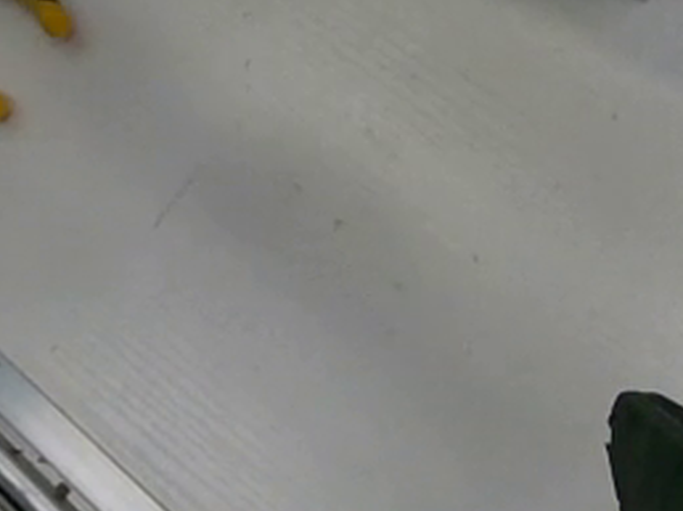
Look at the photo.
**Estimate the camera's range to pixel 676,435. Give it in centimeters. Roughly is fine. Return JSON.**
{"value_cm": 13}

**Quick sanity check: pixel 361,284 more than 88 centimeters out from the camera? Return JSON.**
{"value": false}

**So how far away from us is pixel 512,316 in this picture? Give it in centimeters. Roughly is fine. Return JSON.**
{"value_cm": 34}

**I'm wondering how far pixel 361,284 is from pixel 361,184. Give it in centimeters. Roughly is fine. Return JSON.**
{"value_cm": 4}

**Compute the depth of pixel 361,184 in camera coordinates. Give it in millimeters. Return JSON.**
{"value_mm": 364}

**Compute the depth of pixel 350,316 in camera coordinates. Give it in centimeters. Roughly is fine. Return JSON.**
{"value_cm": 35}

